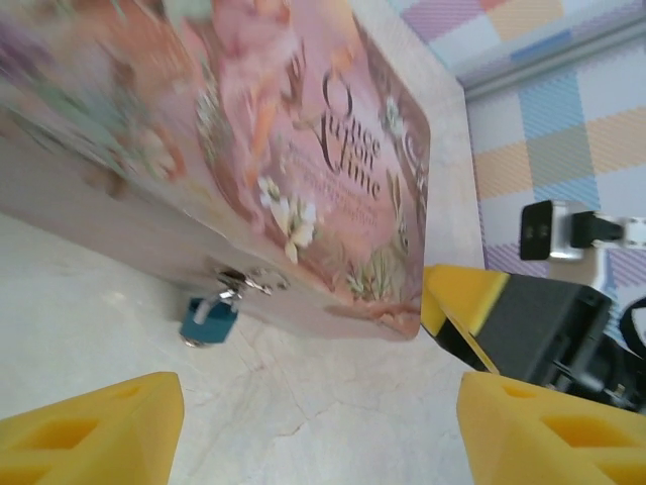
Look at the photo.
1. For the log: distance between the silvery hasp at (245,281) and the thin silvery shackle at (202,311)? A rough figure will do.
About 3 cm, straight-line.
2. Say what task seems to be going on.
Handling a small padlock on a decorated box
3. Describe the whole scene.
A pink box decorated with flowers and lettering sits on a pale, marble-like surface, with a small teal padlock at its metal latch. Yellow gripper fingers show at the bottom corners, and another yellow and black robotic gripper is at the right, touching or close to the box. A pastel checkered pattern fills the upper right.
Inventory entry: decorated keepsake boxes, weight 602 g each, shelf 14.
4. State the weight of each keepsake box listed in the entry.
Each keepsake box is listed at 602 g.
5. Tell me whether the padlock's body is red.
No, it's teal.
